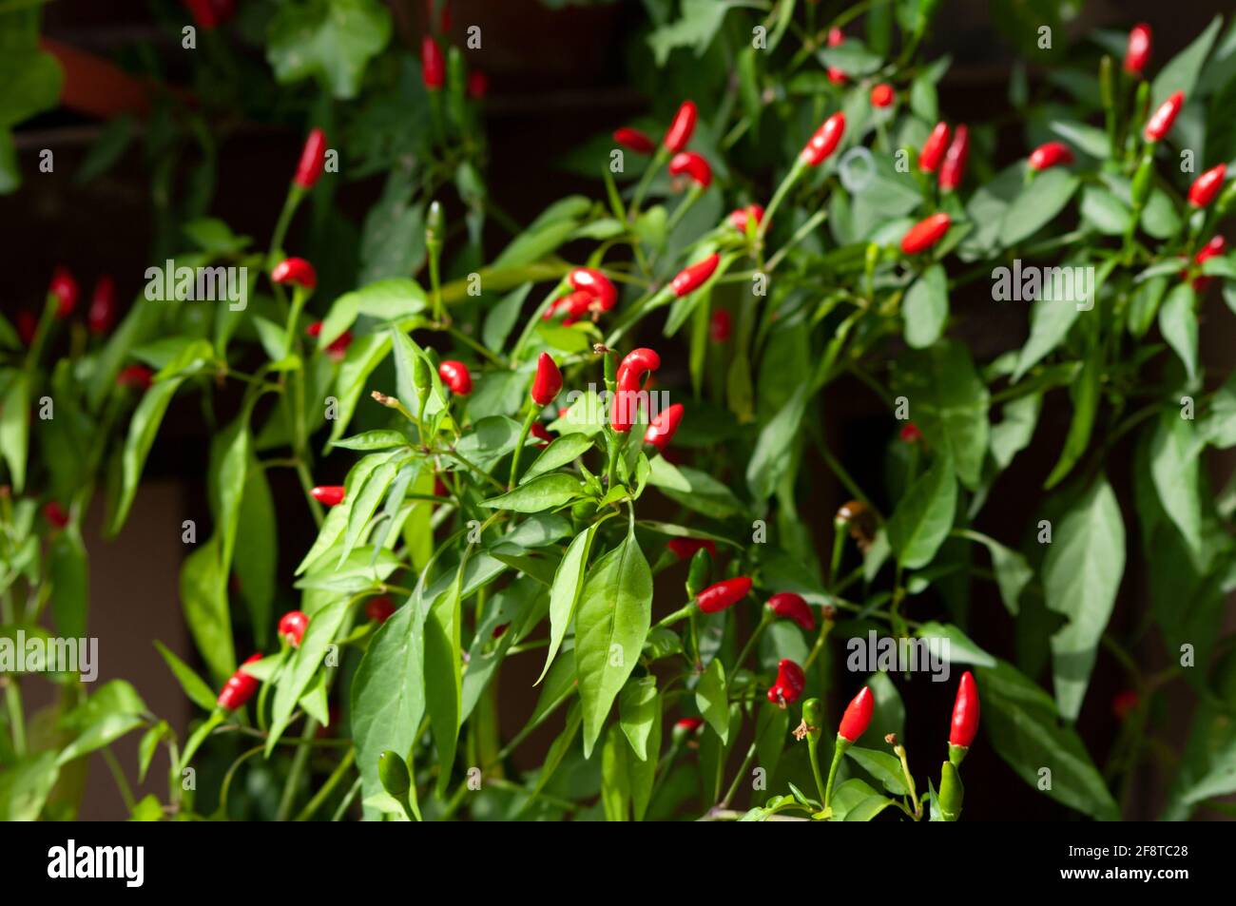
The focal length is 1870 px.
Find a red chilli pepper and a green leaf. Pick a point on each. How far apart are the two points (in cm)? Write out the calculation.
Red chilli pepper: pixel (964, 712), depth ≈ 50.6 cm
Green leaf: pixel (1083, 588), depth ≈ 63.1 cm
Offset in the image plane ≈ 6.8 cm
Depth offset = 63.1 − 50.6 = 12.5 cm
Distance = √(offset in the image plane² + depth offset²) = √(6.8² + 12.5²) = 14.2 cm
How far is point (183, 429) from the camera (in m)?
0.84
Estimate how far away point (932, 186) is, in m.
0.64
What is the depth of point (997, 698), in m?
0.60
